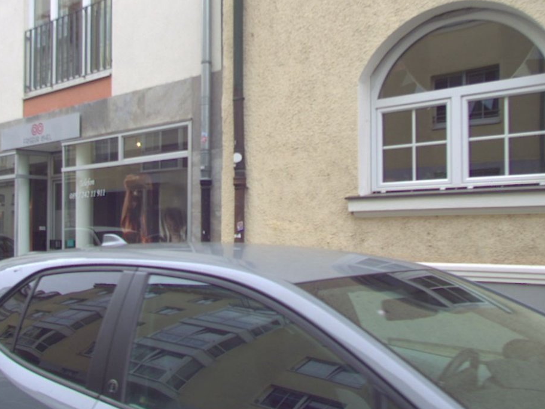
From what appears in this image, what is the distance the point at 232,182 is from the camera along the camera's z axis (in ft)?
22.2

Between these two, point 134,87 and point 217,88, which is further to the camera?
point 134,87

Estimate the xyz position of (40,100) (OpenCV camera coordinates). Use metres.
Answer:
(-3.64, -1.60, 9.09)

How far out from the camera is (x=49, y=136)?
8.88 m

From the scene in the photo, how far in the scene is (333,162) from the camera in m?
6.08

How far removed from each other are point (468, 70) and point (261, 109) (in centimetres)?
453

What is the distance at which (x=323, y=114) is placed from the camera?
6.15 metres

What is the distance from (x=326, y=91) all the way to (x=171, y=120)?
2245 millimetres

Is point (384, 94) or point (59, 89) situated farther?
point (59, 89)

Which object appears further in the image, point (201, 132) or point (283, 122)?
point (201, 132)

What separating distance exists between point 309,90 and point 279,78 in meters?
0.39

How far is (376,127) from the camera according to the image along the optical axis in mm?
6044

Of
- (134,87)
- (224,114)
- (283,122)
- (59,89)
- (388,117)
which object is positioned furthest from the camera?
(59,89)

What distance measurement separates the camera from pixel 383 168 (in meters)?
6.03

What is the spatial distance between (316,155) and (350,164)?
41 centimetres

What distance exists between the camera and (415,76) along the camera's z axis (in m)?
6.15

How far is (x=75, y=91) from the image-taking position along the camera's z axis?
338 inches

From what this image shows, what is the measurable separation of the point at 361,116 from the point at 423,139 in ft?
2.00

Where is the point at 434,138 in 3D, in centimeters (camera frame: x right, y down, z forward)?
(150, -59, 578)

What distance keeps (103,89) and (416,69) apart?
170 inches

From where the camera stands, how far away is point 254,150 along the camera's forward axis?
6669 mm

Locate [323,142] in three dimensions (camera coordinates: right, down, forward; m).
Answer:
(0.50, -0.60, 6.16)

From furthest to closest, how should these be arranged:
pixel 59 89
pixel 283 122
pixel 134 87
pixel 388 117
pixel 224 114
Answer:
pixel 59 89
pixel 134 87
pixel 224 114
pixel 283 122
pixel 388 117
